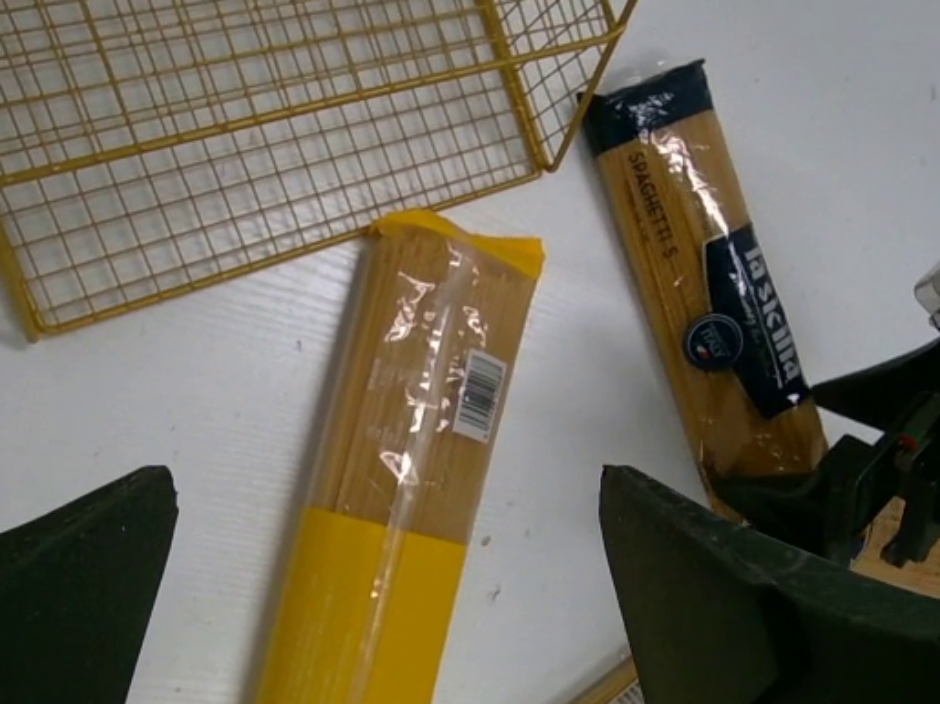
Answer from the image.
tool tip to the dark blue label at [767, 369] along axis: 18 centimetres
left or right the dark blue label at [767, 369]: Right
